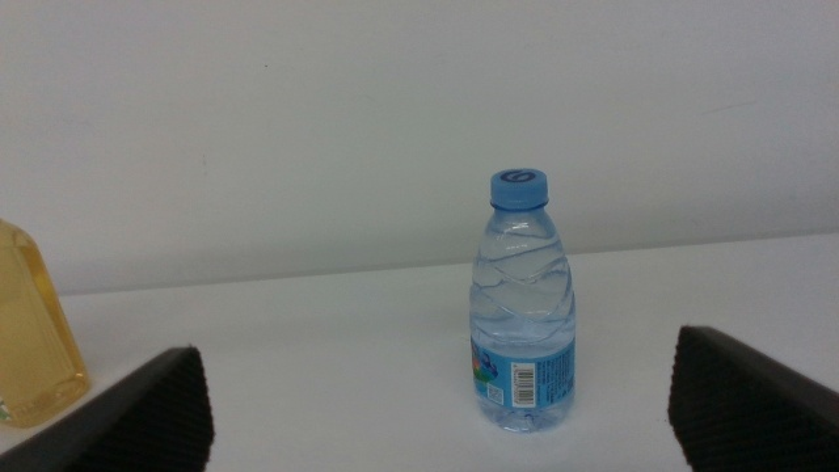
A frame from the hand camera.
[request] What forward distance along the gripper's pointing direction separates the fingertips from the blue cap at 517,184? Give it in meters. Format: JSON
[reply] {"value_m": 0.204}
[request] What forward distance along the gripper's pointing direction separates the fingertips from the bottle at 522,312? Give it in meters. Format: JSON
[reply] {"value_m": 0.197}
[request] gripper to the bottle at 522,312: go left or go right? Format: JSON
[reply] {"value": "right"}
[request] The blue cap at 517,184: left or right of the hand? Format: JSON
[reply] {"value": "right"}
